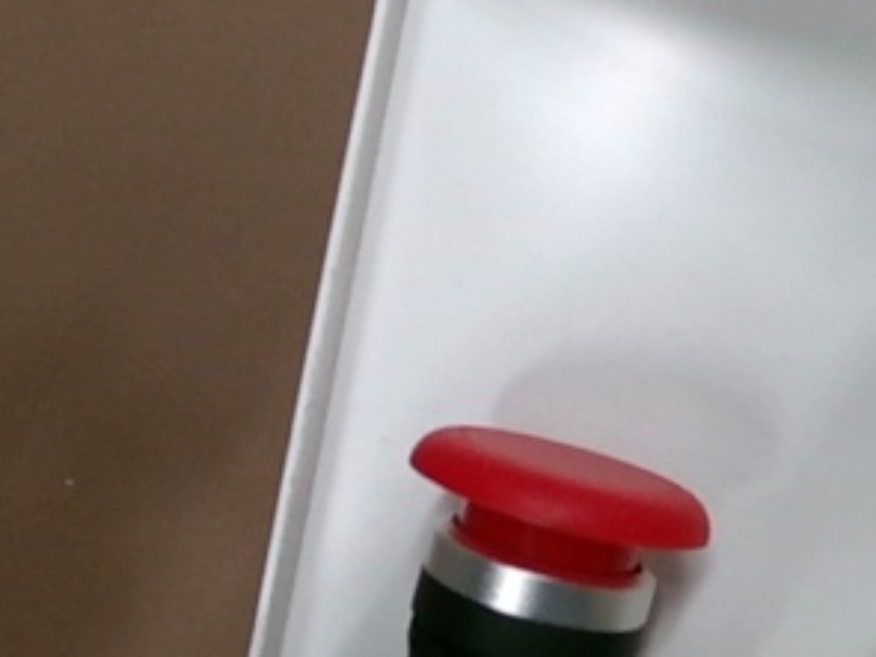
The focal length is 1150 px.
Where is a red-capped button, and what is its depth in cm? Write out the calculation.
Pixel: (556, 509)
Endpoints: (419, 471), (694, 547)
Apparent size = √((694 − 419)² + (547 − 471)²) = 285 px
Physical size ≈ 3.7 cm
Depth = focal length × physical size / apparent size = 1150 × 3.7 / 285 = 14.9 cm
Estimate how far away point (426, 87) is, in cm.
17.0
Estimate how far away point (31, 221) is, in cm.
32.1
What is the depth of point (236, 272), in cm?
31.9
